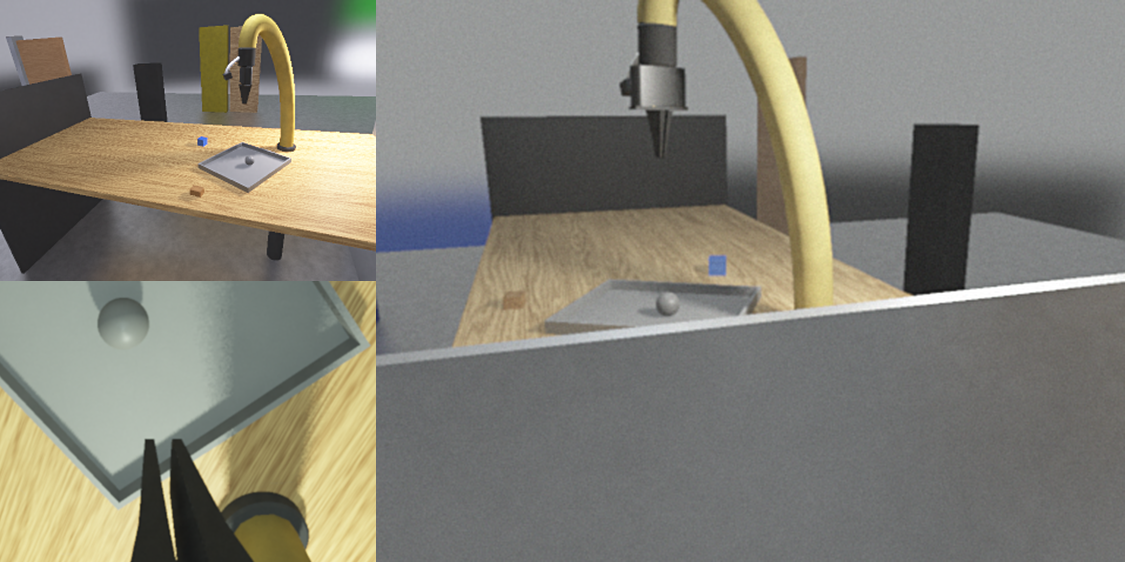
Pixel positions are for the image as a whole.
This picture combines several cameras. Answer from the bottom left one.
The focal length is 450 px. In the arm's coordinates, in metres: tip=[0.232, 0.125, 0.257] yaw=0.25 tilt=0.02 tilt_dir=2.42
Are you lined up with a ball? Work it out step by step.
Ball: pixel (123, 323)
Spot straight below the gripper: (141, 285)
Error right in the image ≈ -0.014 m
Error up in the image ≈ -0.022 m
Image right, in the arm's axes = (cos(yaw), sin(yaw)) = (cos(0.25), sin(0.25)) = (0.969, 0.247)
Image up, in the arm's axes = (-sin(yaw), cos(yaw)) = (-0.247, 0.969)
Move = error right · image right + error up · image up = -0.014 · (0.969, 0.247) + (-0.022) · (-0.247, 0.969) = (-0.008, -0.025) m
Target = tip + move = (0.232, 0.125) + (-0.008, -0.025) = (0.224, 0.100) m
Distance to move = √((-0.008)² + (-0.025)²) = 0.026 m
Lined up (within 0.02 m)? 0.026 ≥ 0.02, so no
